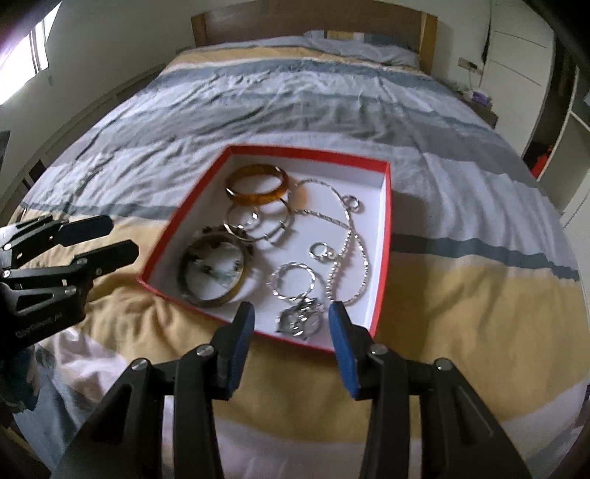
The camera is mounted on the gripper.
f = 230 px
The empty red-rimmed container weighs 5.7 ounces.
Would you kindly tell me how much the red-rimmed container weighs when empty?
5.7 ounces
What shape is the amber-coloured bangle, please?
It is round, like a ring.
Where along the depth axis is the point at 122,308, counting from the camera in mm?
175 millimetres.
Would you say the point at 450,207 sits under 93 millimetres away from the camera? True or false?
False.
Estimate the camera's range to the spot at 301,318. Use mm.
174 millimetres.
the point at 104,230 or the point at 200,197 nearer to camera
The point at 104,230.
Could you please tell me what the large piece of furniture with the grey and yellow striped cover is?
A bed
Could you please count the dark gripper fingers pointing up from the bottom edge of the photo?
There are two dark gripper fingers pointing up from the bottom edge.
